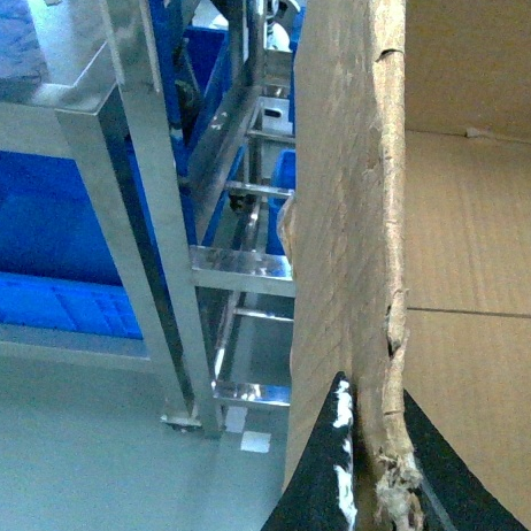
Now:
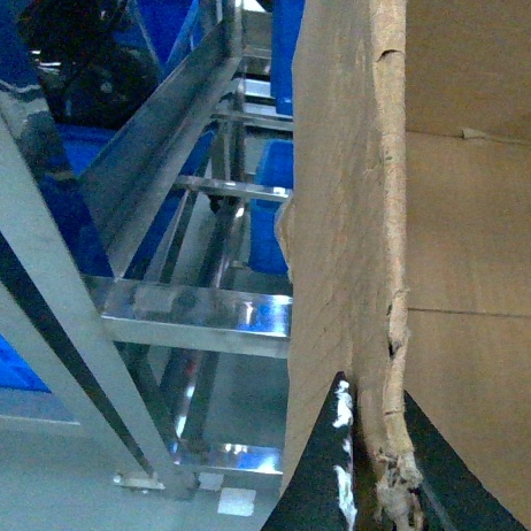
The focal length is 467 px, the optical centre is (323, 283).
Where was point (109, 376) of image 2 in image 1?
[185, 314]
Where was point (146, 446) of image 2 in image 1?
[194, 377]
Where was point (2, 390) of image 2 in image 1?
[93, 335]
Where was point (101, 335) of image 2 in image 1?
[188, 281]
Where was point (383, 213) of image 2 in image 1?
moved
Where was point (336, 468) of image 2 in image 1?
on the gripper
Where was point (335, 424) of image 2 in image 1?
on the gripper
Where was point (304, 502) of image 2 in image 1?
on the gripper
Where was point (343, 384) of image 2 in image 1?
on the gripper
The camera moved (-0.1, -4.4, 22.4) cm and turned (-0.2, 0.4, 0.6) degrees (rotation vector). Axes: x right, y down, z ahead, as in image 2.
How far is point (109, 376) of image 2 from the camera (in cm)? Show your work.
In image 1: (185, 314)
Lens distortion: small
Corrected for the turn = (185, 314) rotated by (0.2, -0.4, -0.6) degrees = (182, 314)
Disparity in x = 182 - 109 = 73 px
Pixels from centre = 182 - 323 = -141 px
Depth = (focal length * move right - pixels from centre * move ahead) / disparity = (467 * (-0.1) - (-141) * 22.4) / 73 = (-46.7 - (-3158.4)) / 73 = 3111.7 / 73 = 42.6 cm
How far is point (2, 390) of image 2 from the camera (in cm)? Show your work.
In image 1: (93, 335)
Lens distortion: small
Corrected for the turn = (93, 335) rotated by (0.2, -0.4, -0.6) degrees = (90, 336)
Disparity in x = 90 - 2 = 88 px
Pixels from centre = 90 - 323 = -233 px
Depth = (focal length * move right - pixels from centre * move ahead) / disparity = (467 * (-0.1) - (-233) * 22.4) / 88 = (-46.7 - (-5219.2)) / 88 = 5172.5 / 88 = 58.8 cm
